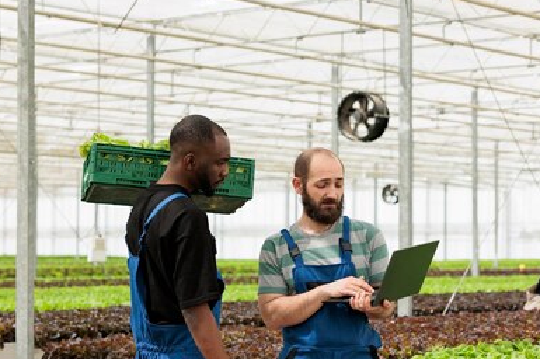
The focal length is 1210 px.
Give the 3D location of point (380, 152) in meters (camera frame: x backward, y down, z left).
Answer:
(-39.95, -0.90, -3.65)

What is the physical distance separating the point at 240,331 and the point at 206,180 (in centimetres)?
486

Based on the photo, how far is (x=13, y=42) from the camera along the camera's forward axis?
19.6 meters

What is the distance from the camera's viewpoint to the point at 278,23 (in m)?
18.9

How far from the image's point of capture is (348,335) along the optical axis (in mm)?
4025

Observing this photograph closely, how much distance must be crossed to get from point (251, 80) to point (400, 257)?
2144 cm

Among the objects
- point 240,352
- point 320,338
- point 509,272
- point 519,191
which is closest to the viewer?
point 320,338

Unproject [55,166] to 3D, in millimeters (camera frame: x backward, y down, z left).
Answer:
(-41745, -461, 7414)

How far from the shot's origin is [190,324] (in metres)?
3.72

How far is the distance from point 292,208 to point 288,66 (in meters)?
25.9

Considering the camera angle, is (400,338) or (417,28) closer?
(400,338)

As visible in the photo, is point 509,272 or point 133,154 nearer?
point 133,154

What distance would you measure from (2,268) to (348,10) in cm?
1074

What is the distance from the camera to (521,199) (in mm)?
48556

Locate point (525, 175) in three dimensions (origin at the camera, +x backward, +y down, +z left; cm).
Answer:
(-4573, -13, -961)

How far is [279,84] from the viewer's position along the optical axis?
1003 inches

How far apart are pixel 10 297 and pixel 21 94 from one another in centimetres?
645

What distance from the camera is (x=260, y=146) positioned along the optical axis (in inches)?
1441

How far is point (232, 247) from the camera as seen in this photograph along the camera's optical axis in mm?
50979

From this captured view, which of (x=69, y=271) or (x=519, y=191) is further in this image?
(x=519, y=191)

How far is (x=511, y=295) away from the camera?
15.3 m

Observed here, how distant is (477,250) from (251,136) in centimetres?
974

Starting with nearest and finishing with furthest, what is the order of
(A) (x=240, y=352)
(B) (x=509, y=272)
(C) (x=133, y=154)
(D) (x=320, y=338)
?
(D) (x=320, y=338) < (C) (x=133, y=154) < (A) (x=240, y=352) < (B) (x=509, y=272)
